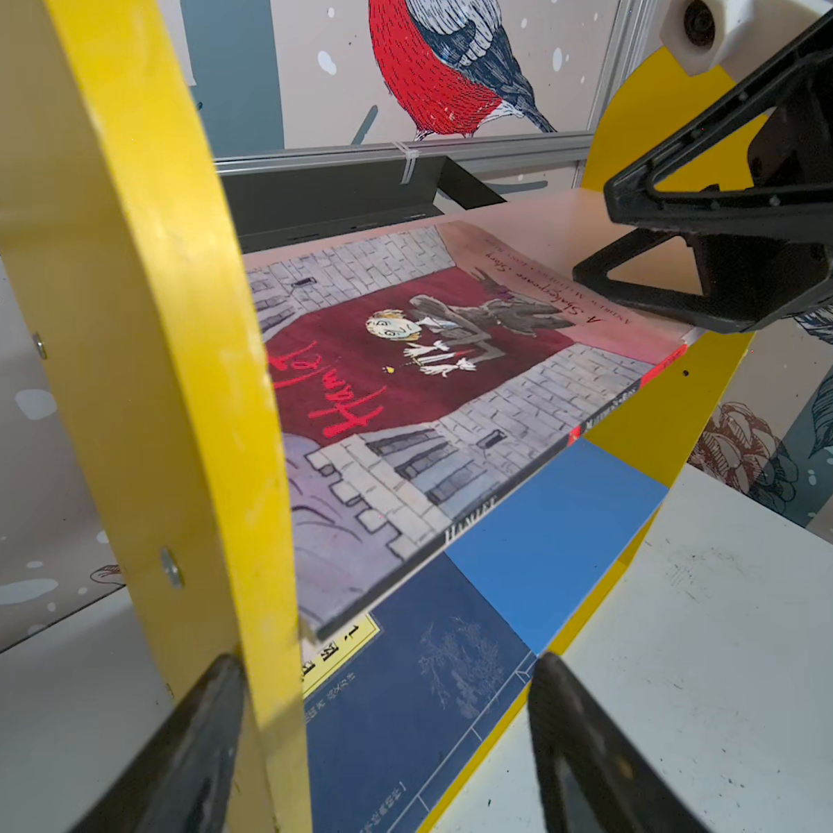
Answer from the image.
> left or right for the book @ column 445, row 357
right
> How far forward along the approach axis does the book sit relative to the gripper's fingertips? I need it in m. Number only.
0.097
> Q: Based on the wrist camera image, which vertical direction must the end effector shift to point directly at the book?
up
